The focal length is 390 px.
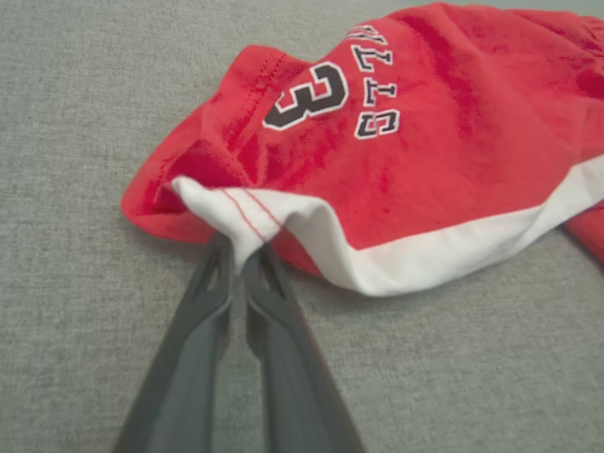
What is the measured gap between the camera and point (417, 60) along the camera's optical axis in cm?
16.2

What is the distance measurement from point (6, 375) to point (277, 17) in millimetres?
234

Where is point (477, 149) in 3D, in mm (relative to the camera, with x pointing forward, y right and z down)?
(145, 60, -27)

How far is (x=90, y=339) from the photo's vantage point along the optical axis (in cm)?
9.2

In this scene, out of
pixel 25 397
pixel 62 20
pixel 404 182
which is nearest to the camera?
pixel 25 397

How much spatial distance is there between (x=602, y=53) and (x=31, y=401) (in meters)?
0.315

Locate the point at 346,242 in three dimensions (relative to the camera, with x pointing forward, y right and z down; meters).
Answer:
(0.112, 0.012, 0.004)

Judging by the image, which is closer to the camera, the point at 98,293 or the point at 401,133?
the point at 98,293

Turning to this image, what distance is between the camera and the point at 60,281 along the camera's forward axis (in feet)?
0.316

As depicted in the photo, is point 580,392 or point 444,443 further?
point 580,392

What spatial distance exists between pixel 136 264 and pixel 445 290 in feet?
0.346

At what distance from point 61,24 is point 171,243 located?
13.4 centimetres

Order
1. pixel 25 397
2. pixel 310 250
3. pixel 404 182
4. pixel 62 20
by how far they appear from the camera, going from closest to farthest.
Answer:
pixel 25 397 < pixel 310 250 < pixel 404 182 < pixel 62 20

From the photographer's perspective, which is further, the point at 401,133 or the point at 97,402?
the point at 401,133

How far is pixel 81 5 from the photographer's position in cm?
17.8

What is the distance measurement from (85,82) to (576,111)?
207mm

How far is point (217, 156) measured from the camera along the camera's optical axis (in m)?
0.112

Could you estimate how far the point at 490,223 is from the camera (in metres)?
0.134

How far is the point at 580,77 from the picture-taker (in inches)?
8.57

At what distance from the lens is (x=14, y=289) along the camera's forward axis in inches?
3.55

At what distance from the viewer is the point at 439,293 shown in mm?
143

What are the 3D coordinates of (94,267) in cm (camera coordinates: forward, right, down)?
(10.2, -5.9, 1.2)

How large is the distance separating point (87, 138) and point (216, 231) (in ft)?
0.223
